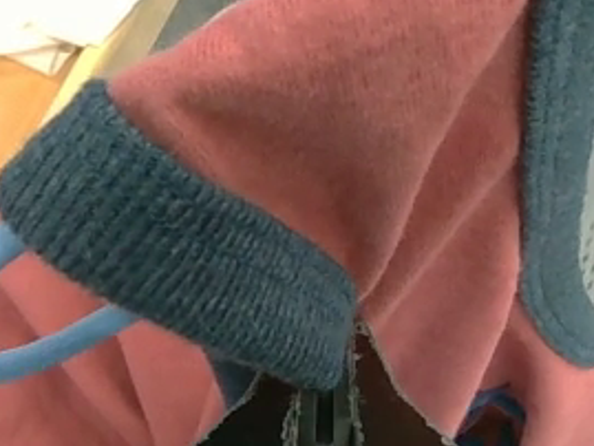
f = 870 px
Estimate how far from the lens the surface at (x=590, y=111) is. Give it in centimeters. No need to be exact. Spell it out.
thirteen centimetres

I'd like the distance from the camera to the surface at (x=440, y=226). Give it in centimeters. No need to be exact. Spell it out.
thirteen centimetres

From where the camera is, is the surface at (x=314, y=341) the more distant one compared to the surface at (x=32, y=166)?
yes

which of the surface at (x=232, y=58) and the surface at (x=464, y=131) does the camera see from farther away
the surface at (x=464, y=131)

